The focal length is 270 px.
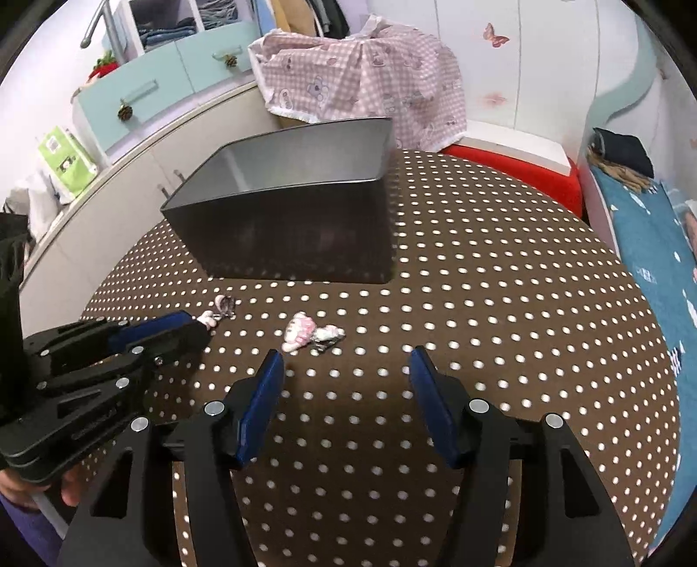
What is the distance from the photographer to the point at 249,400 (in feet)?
0.266

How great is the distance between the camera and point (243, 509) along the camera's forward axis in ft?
0.302

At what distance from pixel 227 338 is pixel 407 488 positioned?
13.1cm

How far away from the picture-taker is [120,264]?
249 millimetres

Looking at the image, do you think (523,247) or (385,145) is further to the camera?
(523,247)

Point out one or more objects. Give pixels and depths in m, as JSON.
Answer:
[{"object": "pink charm", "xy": [301, 333], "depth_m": 0.138}]

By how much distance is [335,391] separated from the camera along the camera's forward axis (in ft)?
0.409

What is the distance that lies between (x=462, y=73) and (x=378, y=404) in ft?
4.850

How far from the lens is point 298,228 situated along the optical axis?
13.4 centimetres

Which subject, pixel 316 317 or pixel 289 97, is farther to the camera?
pixel 289 97

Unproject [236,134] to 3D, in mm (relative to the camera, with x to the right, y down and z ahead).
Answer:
(-374, -552, 780)

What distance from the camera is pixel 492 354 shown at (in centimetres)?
11.9

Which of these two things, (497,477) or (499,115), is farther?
(499,115)

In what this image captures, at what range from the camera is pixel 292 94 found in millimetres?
727

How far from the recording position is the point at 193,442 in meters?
0.057

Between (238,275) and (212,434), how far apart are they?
0.136 metres

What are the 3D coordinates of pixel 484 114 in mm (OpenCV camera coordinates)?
(719, -901, 1014)

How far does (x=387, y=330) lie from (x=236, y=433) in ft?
0.306
